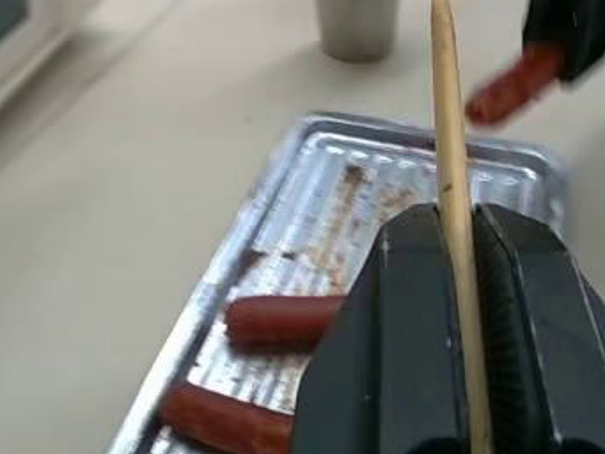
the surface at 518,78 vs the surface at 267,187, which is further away The surface at 267,187.
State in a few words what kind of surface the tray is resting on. A plain, light-coloured surface
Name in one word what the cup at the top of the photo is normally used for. Drinking
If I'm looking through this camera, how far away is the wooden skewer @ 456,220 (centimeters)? 9.3 cm.
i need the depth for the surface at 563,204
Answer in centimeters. 31.2 cm.
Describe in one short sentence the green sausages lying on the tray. The sausages on the tray are reddish-brown, not green.
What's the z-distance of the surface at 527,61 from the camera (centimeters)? 26.9 cm.
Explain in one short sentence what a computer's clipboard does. It temporarily holds copied or cut data so that it can be pasted elsewhere.
